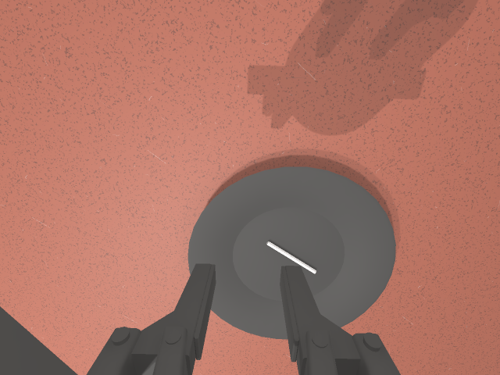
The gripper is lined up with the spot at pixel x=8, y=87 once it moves 218 millimetres left and 81 millimetres up.
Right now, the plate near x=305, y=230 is 151 millimetres from the gripper tips.
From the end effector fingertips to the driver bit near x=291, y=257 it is 157 millimetres.
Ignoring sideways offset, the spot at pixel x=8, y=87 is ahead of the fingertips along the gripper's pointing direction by 141 millimetres.
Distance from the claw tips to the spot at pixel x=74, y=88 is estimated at 225 millimetres.
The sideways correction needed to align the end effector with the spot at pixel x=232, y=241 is 19 millimetres left.
